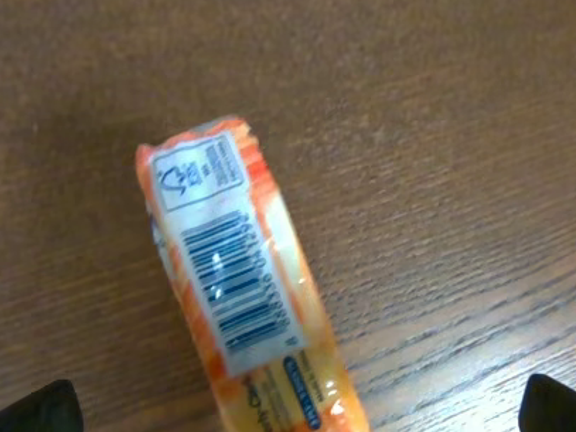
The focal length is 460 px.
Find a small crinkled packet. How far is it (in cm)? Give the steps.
Position in the image: (295, 418)
Opposite edges: (190, 328), (313, 281)
Size in pixels = √((313 - 190)² + (328 - 281)²) = 132 px
Real size ≈ 2.5 cm
Distance = focal length × real size / size in pixels = 460 × 2.5 / 132 = 8.7 cm
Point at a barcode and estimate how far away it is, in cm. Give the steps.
Position in the image: (225, 252)
Opposite edges: (213, 220), (260, 342)
Size in pixels = √((260 - 213)² + (342 - 220)²) = 131 px
Real size ≈ 2.4 cm
Distance = focal length × real size / size in pixels = 460 × 2.4 / 131 = 8.4 cm
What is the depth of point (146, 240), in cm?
13.7
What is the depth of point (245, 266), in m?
0.087
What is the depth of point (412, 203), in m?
0.154
